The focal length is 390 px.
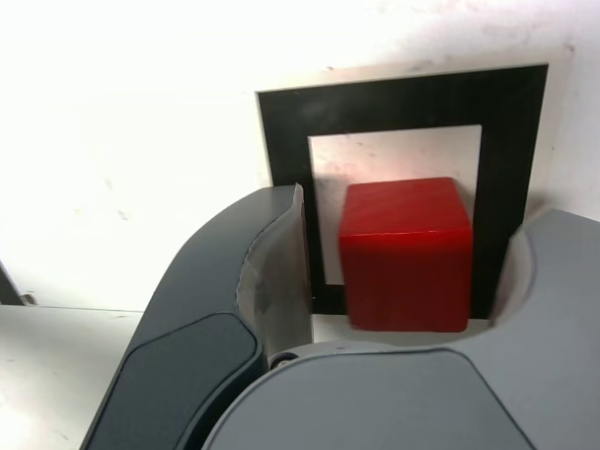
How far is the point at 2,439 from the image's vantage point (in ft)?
1.079

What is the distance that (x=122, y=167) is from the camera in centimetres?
17.0

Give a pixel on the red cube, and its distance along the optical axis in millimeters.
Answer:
(407, 253), 115 millimeters

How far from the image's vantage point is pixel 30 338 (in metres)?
0.248

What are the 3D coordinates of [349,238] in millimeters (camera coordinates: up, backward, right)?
(-4, -117, 15)

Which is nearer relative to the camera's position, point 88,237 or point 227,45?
point 227,45

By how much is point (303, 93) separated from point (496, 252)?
0.099m

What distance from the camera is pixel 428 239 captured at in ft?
0.367

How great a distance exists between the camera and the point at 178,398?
0.061m

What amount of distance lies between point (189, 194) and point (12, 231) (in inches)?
4.39

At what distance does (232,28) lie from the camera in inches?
5.26

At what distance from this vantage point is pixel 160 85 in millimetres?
149

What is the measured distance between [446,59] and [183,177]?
112mm

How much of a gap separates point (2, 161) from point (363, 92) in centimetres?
17.1

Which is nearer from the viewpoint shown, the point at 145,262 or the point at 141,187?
the point at 141,187

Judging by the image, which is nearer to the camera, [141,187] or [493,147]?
[493,147]

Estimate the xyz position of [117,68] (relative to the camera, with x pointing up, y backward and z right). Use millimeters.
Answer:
(61, -149, -71)

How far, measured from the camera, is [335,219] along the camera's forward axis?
16.3cm
